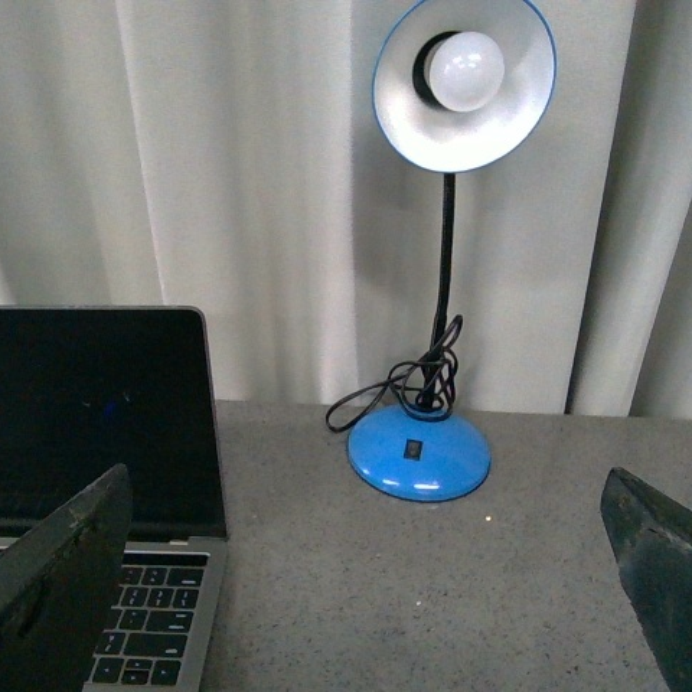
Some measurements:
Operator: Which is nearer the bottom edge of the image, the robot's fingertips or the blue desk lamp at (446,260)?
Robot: The robot's fingertips
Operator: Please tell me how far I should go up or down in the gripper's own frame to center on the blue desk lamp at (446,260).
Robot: 4.5 inches down
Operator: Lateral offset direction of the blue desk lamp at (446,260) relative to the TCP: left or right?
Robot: Right
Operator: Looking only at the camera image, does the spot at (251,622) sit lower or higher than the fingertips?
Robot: Lower
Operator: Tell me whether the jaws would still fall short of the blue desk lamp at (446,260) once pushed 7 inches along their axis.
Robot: Yes
